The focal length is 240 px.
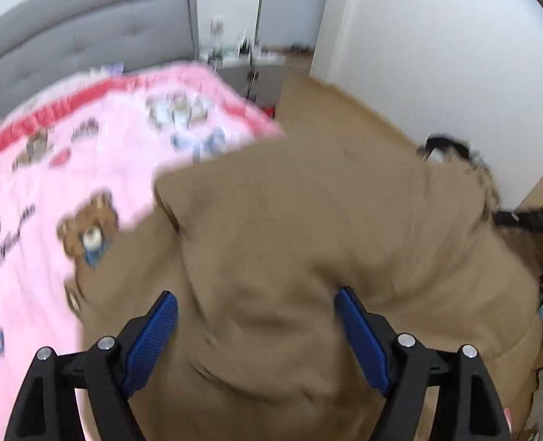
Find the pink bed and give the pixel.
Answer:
(45,163)

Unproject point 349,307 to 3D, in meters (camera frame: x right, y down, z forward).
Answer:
(0.035, 0.039, 0.101)

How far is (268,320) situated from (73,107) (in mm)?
973

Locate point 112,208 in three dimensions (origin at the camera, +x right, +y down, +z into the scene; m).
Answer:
(-0.282, -0.025, 0.367)

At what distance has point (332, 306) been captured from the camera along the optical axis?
115 mm

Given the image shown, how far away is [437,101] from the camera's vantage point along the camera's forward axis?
4.256 ft

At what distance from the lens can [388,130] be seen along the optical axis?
1.693 metres

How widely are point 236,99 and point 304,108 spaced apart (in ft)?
3.557

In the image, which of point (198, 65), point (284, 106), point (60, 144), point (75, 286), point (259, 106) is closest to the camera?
point (75, 286)

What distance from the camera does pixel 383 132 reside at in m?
1.640

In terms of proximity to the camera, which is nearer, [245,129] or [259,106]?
[245,129]

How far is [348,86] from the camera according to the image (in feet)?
6.273

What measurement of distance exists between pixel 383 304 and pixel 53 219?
530 mm

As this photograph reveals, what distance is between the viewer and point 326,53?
183.0cm

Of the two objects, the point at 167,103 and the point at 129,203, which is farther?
the point at 167,103

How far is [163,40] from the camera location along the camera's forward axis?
872mm

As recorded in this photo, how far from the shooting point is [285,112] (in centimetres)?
151.1

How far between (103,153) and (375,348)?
2.003 ft

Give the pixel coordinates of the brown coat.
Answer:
(301, 223)
